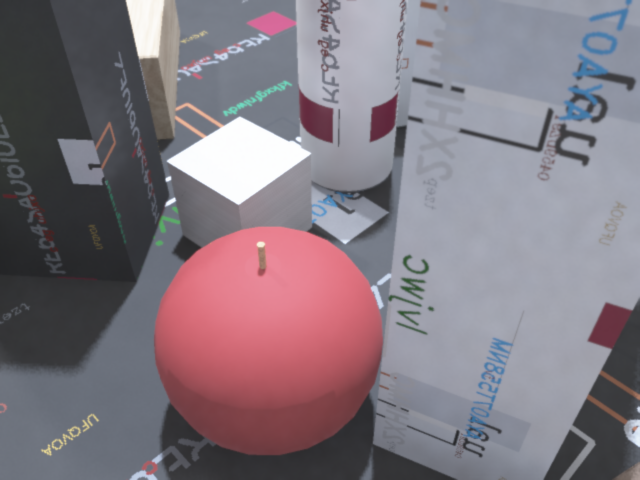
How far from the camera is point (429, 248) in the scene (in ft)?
0.553

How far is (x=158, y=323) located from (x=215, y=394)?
37 mm

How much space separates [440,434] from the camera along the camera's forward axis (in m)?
0.225

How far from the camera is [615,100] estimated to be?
0.400ft

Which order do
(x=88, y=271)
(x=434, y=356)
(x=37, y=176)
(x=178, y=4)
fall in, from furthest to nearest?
(x=178, y=4) > (x=88, y=271) > (x=37, y=176) > (x=434, y=356)

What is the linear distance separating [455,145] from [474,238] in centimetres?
2.7

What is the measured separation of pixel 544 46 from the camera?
0.121 m

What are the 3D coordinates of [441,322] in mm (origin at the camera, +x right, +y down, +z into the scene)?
(35, 24, 186)

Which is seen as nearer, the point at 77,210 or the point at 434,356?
the point at 434,356

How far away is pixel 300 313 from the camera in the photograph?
0.204 meters

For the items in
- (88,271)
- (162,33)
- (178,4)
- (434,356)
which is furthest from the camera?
(178,4)

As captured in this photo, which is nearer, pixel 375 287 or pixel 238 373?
pixel 238 373

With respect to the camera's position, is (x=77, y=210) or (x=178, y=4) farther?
(x=178, y=4)

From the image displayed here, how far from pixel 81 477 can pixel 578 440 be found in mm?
193

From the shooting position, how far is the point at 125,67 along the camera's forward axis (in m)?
0.283

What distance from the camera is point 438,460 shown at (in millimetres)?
237

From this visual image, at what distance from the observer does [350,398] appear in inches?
8.46

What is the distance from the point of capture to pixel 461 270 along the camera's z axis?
0.169m

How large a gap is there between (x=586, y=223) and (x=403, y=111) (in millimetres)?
259

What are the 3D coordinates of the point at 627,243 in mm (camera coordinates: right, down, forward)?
(68, 1, 141)

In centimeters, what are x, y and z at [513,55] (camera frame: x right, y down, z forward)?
(3.8, -3.6, 12.5)

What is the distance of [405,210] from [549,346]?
0.055 metres

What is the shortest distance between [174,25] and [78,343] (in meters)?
0.266
